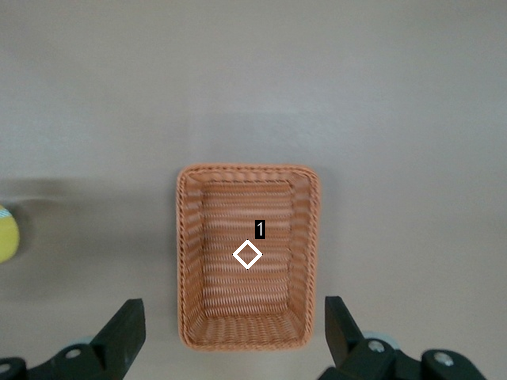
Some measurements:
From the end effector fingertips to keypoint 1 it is 43.6 cm.
